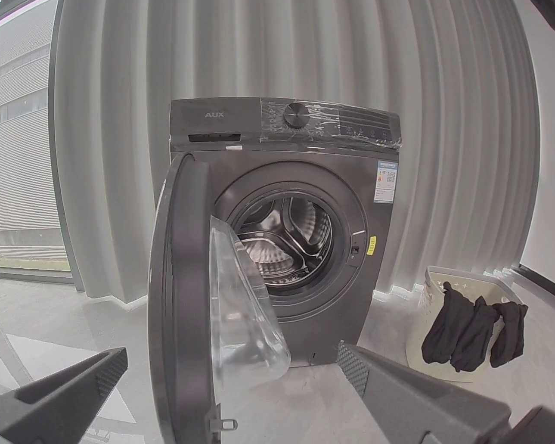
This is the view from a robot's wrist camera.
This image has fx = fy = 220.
the spot at pixel (52, 233) camera depth: 0.976 metres
the spot at pixel (350, 60) camera depth: 0.902 metres
the spot at pixel (342, 170) camera depth: 0.553 metres
the spot at pixel (138, 286) camera depth: 0.920 metres
the spot at pixel (328, 368) camera depth: 0.727 metres
the spot at pixel (336, 58) camera depth: 0.855 metres
the spot at pixel (130, 236) distance from lens: 0.847 metres
